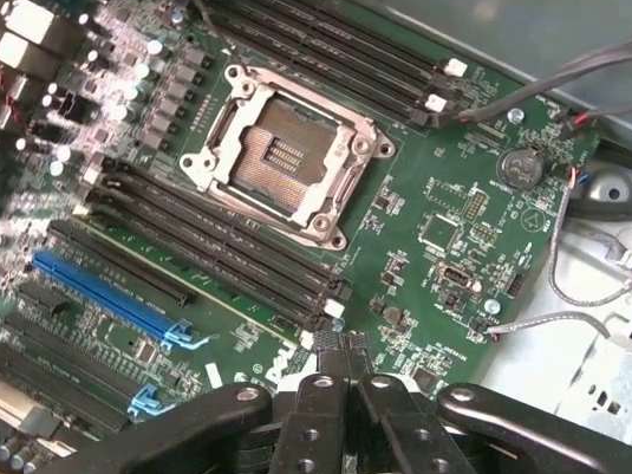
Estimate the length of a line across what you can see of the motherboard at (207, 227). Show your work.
True size ~ 29.8 cm
Edges: (9, 132), (485, 362)
Size in the image = sqrt((485 - 9)**2 + (362 - 132)**2) = 529 px
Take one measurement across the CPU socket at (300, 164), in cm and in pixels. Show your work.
True size ~ 8.4 cm
Edges: (215, 121), (352, 190)
Size in the image = sqrt((352 - 215)**2 + (190 - 121)**2) = 153 px
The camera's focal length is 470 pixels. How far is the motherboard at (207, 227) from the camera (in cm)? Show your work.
Distance from the camera = focal length * true size / size in the image = 470 * 29.8 / 529 = 26.5 cm
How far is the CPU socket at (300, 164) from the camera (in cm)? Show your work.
Distance from the camera = focal length * true size / size in the image = 470 * 8.4 / 153 = 25.8 cm
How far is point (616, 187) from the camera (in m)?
0.252
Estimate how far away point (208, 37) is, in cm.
26.2
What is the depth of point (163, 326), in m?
0.252
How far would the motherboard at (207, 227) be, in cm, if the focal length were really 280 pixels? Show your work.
Distance from the camera = focal length * true size / size in the image = 280 * 29.8 / 529 = 15.8 cm
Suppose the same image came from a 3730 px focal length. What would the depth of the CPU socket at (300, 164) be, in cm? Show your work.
Distance from the camera = focal length * true size / size in the image = 3730 * 8.4 / 153 = 204.8 cm
